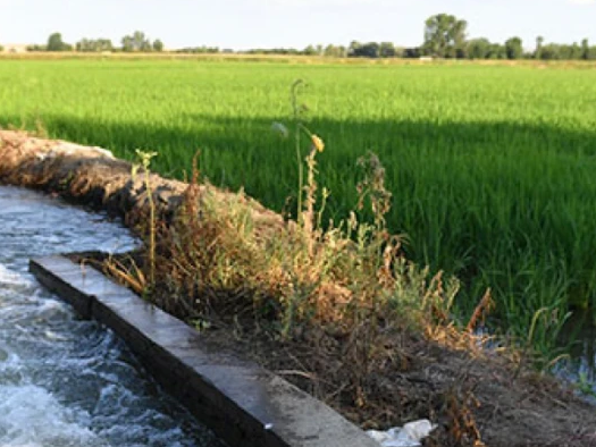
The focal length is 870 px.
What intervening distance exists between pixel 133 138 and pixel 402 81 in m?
22.1

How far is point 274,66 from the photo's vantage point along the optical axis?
176ft

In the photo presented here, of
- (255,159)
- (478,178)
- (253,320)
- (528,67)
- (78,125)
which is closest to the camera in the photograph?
(253,320)

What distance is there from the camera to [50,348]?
4.54 metres

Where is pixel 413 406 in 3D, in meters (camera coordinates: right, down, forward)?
(0.48, 0.75, 3.55)

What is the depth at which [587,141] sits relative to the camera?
35.9 ft

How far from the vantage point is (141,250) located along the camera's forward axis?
5.82 m

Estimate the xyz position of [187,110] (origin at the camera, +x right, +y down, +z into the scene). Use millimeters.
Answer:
(-1914, -1956, 15326)

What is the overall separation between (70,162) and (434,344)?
6145mm

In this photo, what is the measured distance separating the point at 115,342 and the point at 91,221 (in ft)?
11.6

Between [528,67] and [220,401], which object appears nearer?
[220,401]

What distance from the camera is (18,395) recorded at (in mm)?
3956

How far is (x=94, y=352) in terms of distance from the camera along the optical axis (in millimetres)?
4510

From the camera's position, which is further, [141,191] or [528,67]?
[528,67]

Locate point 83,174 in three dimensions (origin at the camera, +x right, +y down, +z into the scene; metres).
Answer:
(-2.19, -0.50, 8.95)

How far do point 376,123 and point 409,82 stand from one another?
62.4 ft

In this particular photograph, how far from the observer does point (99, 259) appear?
5.96 m

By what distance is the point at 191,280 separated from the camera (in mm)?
4734

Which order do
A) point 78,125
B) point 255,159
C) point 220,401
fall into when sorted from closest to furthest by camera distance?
point 220,401
point 255,159
point 78,125

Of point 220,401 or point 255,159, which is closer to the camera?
point 220,401

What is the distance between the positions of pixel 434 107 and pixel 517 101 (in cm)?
390

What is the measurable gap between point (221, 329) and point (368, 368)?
3.01 ft

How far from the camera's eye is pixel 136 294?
16.5 feet
